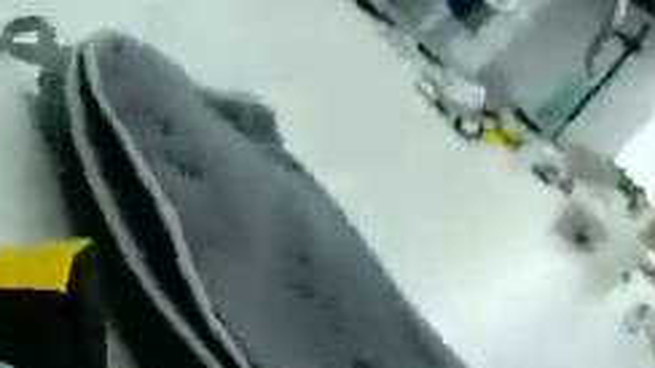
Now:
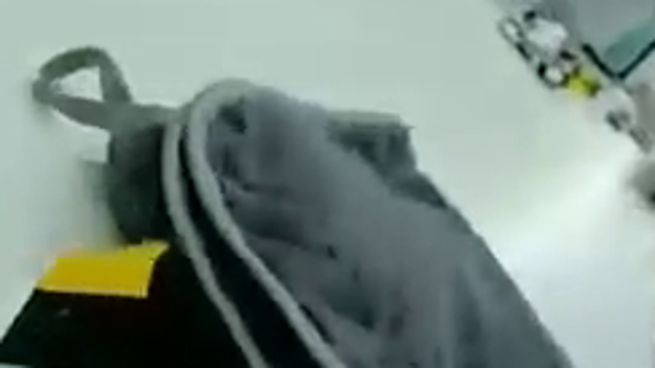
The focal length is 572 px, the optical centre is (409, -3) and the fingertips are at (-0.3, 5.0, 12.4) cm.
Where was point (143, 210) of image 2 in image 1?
[59, 152]
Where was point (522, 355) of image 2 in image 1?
[373, 298]
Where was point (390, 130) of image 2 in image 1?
[256, 108]
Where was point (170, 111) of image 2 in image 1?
[74, 45]
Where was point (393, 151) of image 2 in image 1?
[258, 125]
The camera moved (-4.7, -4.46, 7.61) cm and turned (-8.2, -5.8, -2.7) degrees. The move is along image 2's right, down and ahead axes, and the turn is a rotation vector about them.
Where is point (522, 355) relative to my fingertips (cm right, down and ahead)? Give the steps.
Match in image 1: (373, 298)
Lens distortion: too large to triangulate
Estimated depth ≈ 19.6 cm
Right of the camera ≈ 4.6 cm
Down from the camera ≈ 14.6 cm
Offset = (right, down, depth) − fingertips = (4.6, 14.6, 19.6) − (-0.3, 5.0, 12.4) = (4.9, 9.6, 7.2) cm
Between the fingers? no
